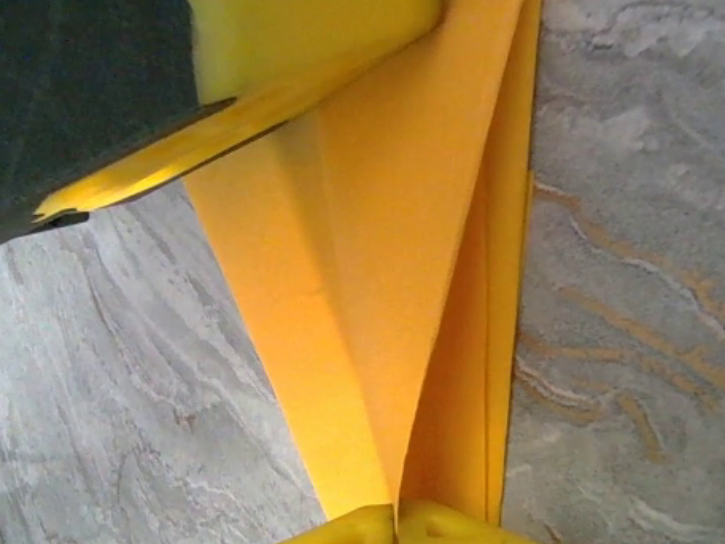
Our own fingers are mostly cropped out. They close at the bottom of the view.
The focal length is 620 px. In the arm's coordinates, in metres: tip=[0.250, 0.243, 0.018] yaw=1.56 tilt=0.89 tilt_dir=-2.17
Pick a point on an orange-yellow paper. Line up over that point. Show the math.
Orange-yellow paper: at (363, 226)
Spot straight below the gripper: (425, 523)
Offset right in the picture ~ -0.008 m
Offset up in the picture ~ 0.047 m
Picture right, in the arm's axes = (cos(yaw), sin(yaw)) = (cos(1.56), sin(1.56)) = (0.011, 1.000)
Picture up, in the arm's axes = (-sin(yaw), cos(yaw)) = (-1.000, 0.011)
Move = offset right * picture right + offset up * picture up = -0.008 * (0.011, 1.000) + 0.047 * (-1.000, 0.011) = (-0.047, -0.007) m
Target = tip + move = (0.250, 0.243) + (-0.047, -0.007) = (0.203, 0.236) m
Distance to move = sqrt((-0.047)**2 + (-0.007)**2) = 0.048 m
Lined up to begin with (within 0.02 m)? 0.048 >= 0.02, so no
